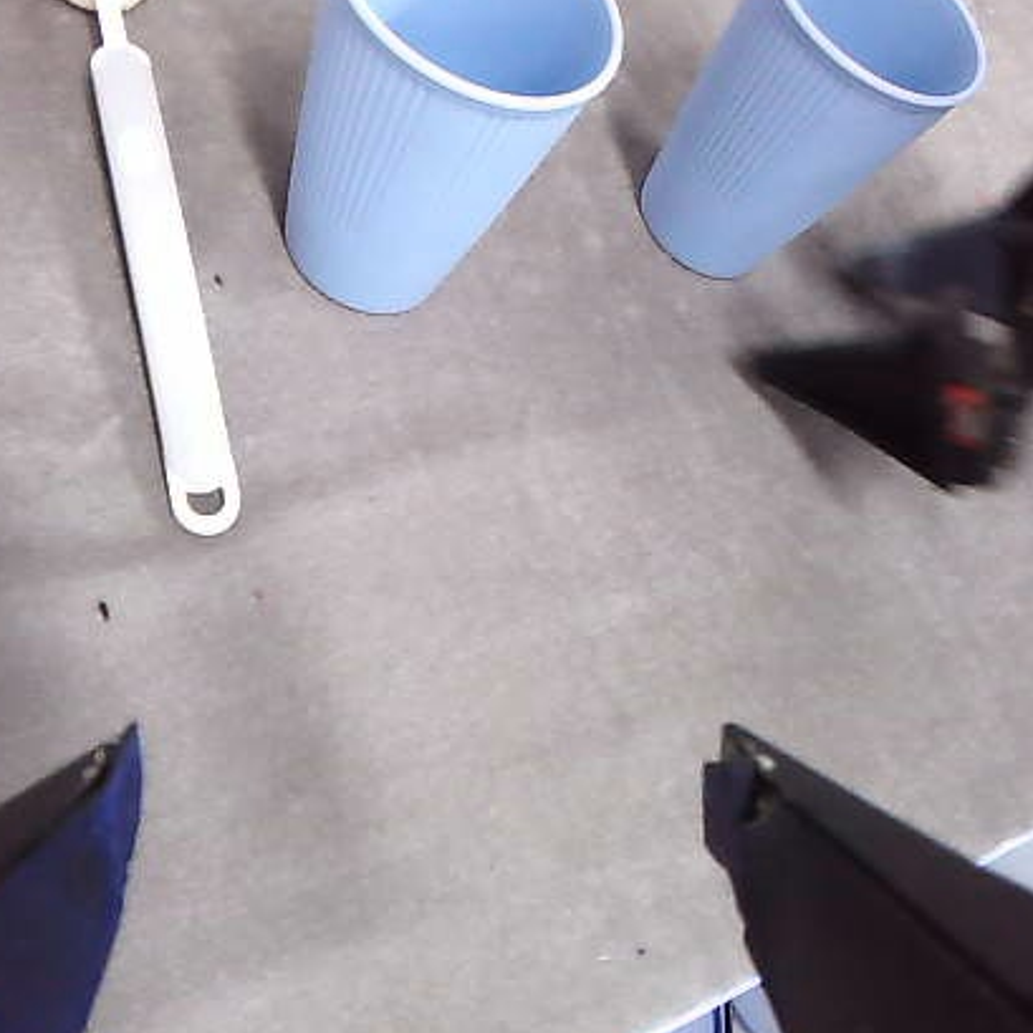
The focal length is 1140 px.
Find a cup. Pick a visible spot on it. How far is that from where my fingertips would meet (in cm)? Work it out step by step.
Where the fingertips would meet: pixel (427, 768), depth ≈ 13.3 cm
Cup: pixel (814, 94), depth ≈ 35.1 cm
Forward = object depth − fingertip depth = 35.1 − 13.3 = 21.8 cm
Right of the fingertips ≈ 11.8 cm
Down from the fingertips ≈ -16.2 cm
Distance = √(forward² + right² + down²) = √(21.8² + 11.8² + (-16.2)²) = 29.6 cm
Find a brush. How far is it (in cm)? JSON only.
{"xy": [160, 261], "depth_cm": 33.9}
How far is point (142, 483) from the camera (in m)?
0.33
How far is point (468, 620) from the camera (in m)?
0.34
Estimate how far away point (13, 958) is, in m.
0.10
